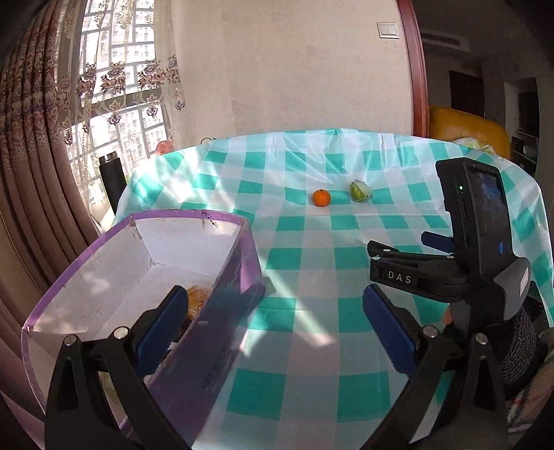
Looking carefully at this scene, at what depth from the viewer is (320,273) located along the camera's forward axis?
1.057 ft

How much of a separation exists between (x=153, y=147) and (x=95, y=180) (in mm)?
419

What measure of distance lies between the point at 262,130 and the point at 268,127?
3.6 centimetres

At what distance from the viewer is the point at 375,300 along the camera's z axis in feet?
0.30

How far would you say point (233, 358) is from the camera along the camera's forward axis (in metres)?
0.21

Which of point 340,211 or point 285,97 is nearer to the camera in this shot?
point 340,211

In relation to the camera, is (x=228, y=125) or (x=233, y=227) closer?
(x=233, y=227)

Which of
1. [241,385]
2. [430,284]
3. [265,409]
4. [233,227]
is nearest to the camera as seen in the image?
[430,284]

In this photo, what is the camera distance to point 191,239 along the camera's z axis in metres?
0.32

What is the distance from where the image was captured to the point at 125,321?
0.854 ft

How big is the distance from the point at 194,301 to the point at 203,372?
124 mm

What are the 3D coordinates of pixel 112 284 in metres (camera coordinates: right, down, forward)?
(-0.286, 0.099, 0.281)

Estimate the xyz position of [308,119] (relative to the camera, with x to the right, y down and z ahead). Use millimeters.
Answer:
(159, -541, 971)

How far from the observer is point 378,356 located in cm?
19.0

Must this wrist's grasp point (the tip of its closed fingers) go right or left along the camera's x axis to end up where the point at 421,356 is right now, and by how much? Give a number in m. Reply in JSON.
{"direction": "right", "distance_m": 0.053}

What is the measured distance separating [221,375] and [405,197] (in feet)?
1.80

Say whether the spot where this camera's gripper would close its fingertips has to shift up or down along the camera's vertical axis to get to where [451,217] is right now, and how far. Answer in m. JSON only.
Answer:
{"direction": "up", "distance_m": 0.042}

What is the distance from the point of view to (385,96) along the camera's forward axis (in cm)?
71.0

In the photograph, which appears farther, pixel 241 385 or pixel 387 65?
pixel 387 65

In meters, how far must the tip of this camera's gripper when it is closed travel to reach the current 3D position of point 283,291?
0.18

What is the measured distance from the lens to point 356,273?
1.021ft

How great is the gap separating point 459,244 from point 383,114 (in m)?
0.89

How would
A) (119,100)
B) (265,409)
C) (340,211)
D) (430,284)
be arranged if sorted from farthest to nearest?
(119,100) > (340,211) > (265,409) > (430,284)

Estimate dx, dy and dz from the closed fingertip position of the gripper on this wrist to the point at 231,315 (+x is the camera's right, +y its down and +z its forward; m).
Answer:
(-0.045, 0.053, 0.066)

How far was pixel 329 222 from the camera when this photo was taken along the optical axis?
1.459ft

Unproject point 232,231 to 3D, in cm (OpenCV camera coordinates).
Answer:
(-5.8, 0.5, 27.9)

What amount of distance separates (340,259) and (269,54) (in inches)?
43.13
